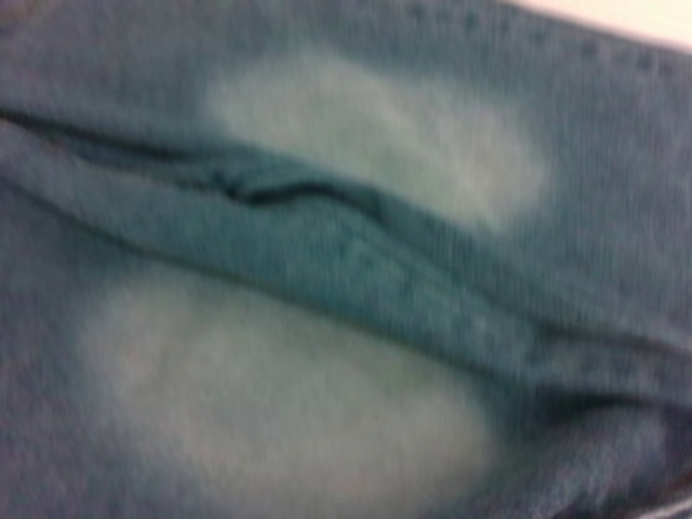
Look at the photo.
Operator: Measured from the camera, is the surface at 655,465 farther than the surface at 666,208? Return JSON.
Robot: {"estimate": false}
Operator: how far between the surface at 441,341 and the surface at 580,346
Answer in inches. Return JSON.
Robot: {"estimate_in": 2.1}
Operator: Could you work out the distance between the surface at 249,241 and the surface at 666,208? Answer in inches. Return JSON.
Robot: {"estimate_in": 7.4}
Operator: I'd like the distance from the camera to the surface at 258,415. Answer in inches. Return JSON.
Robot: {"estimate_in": 10.4}
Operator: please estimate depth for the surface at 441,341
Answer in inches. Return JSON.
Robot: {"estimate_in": 10.5}
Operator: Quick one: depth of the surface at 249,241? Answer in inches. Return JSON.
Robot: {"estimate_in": 11.2}
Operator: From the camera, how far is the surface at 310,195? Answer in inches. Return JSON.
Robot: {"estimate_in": 11.3}
